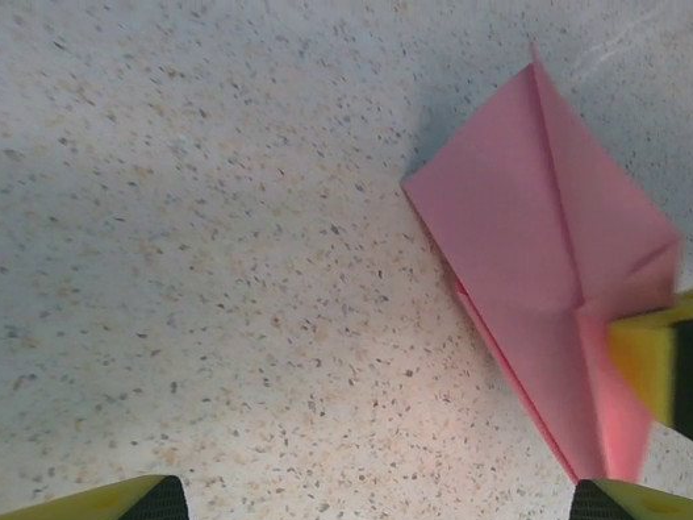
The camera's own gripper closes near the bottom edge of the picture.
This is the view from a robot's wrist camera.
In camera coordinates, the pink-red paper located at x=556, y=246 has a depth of 22.4 centimeters.
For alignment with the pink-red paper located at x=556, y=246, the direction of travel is right.
